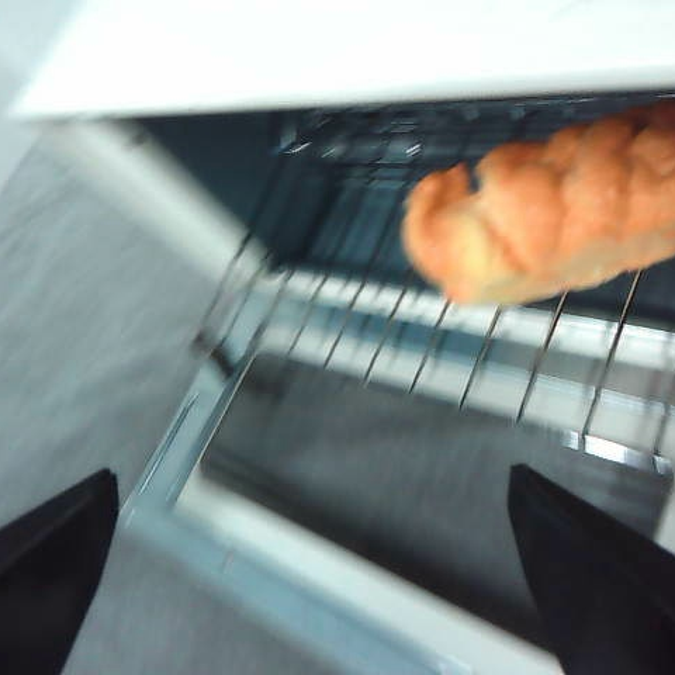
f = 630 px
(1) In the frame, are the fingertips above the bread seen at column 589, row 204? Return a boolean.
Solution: False.
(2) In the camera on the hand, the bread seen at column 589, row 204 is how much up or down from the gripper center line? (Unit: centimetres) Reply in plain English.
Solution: Estimate: 3.7 cm up.
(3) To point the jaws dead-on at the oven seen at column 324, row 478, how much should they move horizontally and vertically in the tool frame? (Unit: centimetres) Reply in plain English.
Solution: You'd move 0.6 cm right and 13.1 cm down.
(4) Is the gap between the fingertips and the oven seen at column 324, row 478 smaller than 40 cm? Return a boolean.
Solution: True
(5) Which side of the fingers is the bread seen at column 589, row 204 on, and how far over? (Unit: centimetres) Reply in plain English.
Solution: Approximately 8.9 cm right.
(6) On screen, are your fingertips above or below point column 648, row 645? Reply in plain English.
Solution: In the 2D image, the fingertips are above point column 648, row 645.
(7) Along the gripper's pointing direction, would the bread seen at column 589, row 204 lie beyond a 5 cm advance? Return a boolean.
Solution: True
